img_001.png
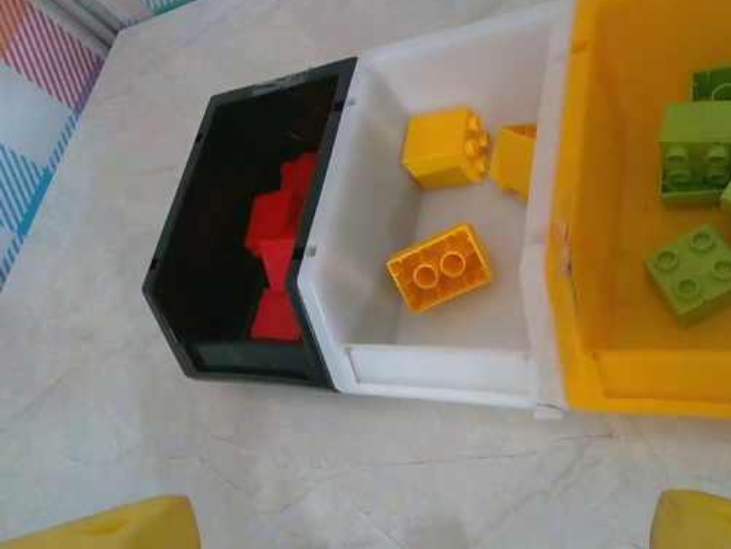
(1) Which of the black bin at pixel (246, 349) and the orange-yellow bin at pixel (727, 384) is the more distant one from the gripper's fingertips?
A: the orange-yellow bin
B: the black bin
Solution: B
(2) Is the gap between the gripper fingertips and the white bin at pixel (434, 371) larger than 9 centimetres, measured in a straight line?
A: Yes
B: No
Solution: A
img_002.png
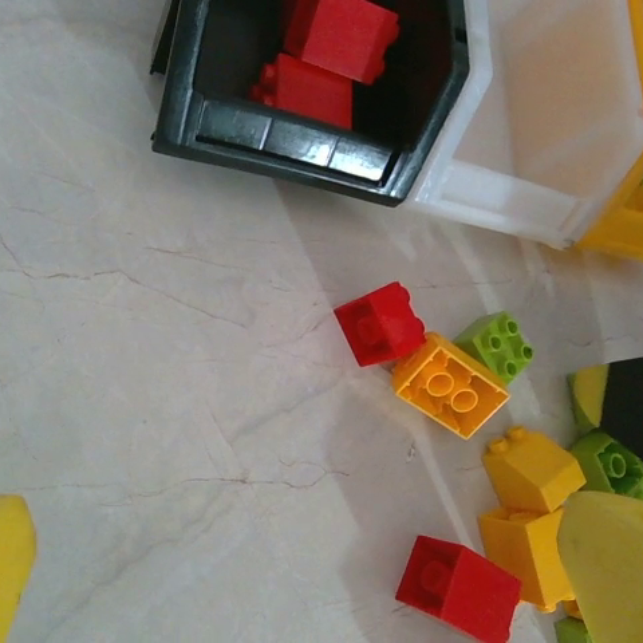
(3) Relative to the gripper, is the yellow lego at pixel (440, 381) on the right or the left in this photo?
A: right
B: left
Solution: A
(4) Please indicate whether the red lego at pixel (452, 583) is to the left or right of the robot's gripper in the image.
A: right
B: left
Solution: A
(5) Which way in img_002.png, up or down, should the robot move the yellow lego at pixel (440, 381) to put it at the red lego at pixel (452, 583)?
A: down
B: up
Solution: A
